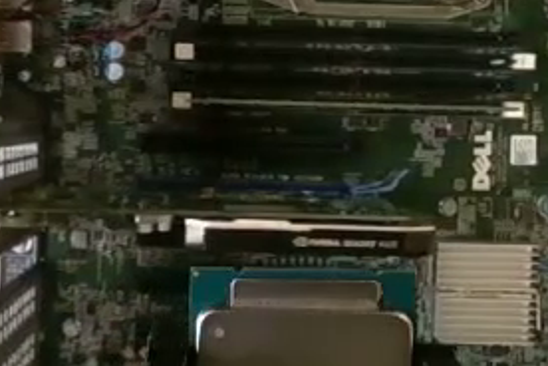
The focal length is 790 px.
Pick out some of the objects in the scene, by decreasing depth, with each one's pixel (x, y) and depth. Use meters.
black RAM slot: [386, 76], 0.345 m
silver heatsink: [485, 293], 0.344 m
black RAM slot: [286, 86], 0.343 m
black RAM slot: [278, 34], 0.342 m
black RAM slot: [209, 56], 0.336 m

